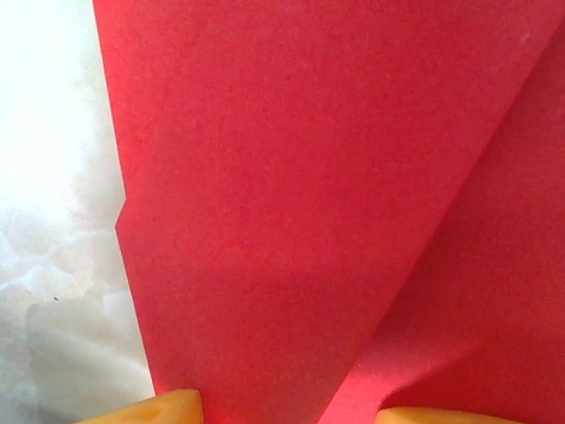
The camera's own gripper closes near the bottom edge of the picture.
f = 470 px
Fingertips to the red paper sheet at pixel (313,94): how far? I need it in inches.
approx 2.4 in
